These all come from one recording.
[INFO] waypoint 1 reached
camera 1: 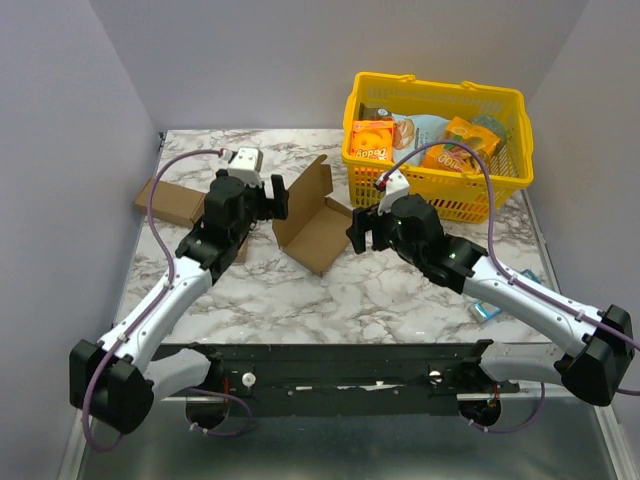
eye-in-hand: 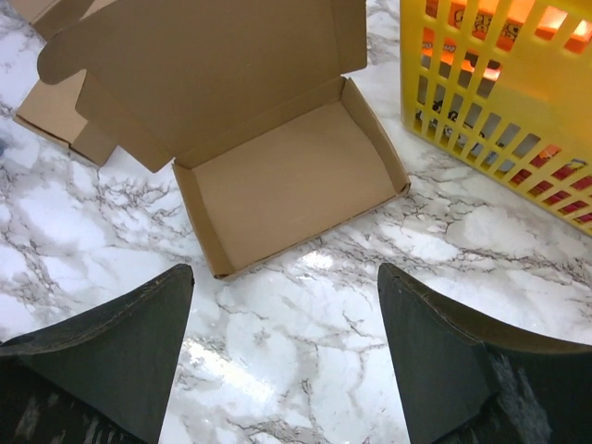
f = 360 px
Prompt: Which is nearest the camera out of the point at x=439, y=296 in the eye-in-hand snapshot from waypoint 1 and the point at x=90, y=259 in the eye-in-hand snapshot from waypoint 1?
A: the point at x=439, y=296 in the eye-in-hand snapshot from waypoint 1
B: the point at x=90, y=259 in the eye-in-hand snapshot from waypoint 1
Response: A: the point at x=439, y=296 in the eye-in-hand snapshot from waypoint 1

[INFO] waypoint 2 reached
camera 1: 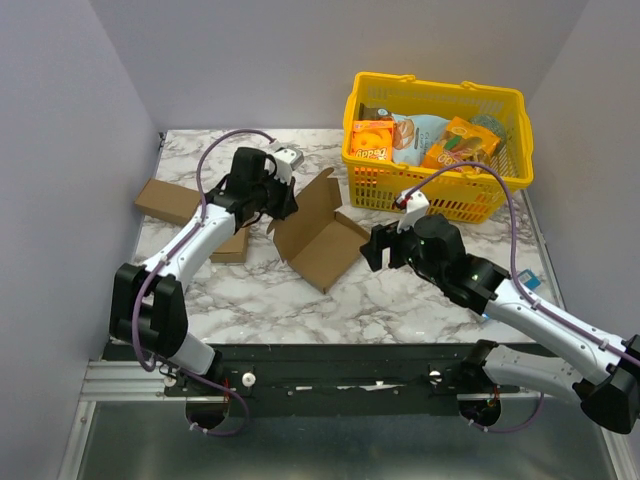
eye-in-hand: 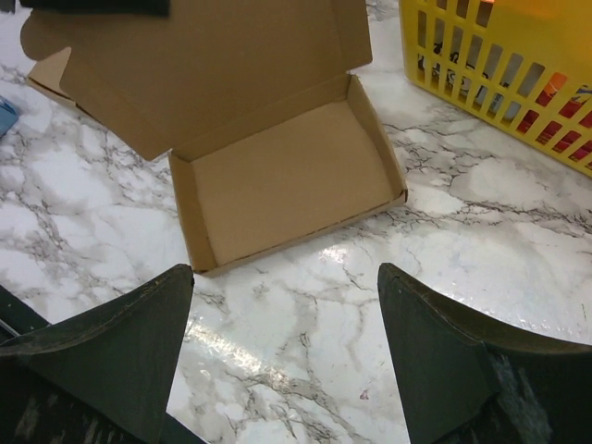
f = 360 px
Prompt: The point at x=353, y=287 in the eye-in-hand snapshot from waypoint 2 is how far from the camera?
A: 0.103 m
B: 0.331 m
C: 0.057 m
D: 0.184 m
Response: B: 0.331 m

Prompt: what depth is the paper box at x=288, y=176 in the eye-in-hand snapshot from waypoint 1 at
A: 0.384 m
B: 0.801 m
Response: A: 0.384 m

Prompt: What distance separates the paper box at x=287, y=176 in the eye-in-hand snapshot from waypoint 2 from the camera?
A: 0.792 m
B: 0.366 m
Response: B: 0.366 m

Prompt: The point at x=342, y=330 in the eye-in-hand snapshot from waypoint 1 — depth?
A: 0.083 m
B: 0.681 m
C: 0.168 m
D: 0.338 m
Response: D: 0.338 m

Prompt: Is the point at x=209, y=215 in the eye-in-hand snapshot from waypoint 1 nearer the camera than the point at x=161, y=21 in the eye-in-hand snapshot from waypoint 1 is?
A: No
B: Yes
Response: A: No

